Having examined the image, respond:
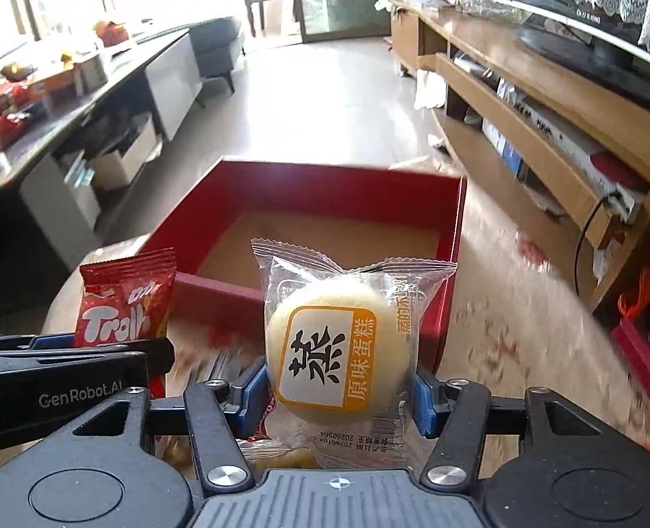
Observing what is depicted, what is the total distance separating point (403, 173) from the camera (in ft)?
1.145

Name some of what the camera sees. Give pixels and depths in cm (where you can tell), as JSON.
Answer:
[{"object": "clear-wrapped yellow cake", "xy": [335, 342]}, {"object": "Trolli bag", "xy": [123, 302], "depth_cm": 17.3}]

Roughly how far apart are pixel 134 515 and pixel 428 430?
0.243 feet

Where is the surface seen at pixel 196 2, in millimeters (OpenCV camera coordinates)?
(-1172, -2362, 2606)

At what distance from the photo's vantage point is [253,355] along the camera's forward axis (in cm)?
30.9

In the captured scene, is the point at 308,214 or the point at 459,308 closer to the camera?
the point at 459,308

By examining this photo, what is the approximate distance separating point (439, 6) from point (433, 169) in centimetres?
92.3

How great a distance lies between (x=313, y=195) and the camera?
399 millimetres

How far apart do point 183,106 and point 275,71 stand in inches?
31.39

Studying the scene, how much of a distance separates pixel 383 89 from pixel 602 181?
1.262m

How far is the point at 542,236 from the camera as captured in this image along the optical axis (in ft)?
1.881

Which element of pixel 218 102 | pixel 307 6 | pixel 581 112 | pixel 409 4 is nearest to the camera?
pixel 581 112

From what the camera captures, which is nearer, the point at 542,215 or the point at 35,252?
the point at 35,252

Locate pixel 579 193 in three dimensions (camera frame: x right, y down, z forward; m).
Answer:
(0.315, -0.091, 0.381)

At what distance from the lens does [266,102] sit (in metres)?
1.465

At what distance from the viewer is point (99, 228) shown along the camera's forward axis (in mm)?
735

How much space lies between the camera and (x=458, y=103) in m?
0.885

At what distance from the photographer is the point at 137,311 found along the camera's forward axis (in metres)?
0.171
